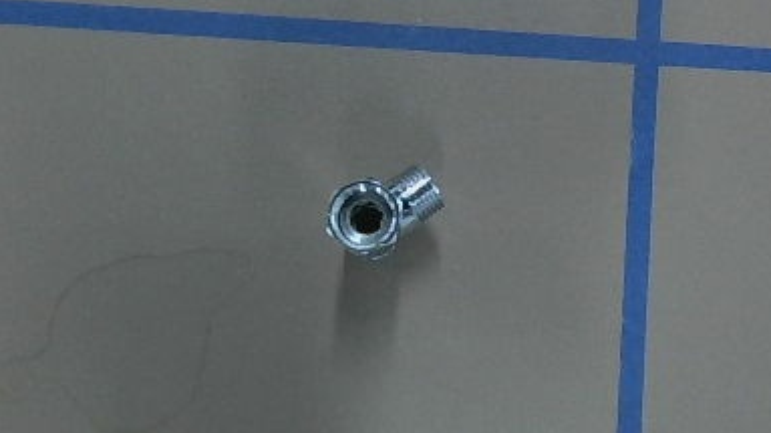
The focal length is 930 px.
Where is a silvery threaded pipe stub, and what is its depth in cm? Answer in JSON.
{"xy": [369, 214], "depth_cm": 32.7}
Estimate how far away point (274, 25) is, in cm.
36.9
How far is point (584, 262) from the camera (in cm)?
37.2
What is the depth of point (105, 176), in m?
0.36
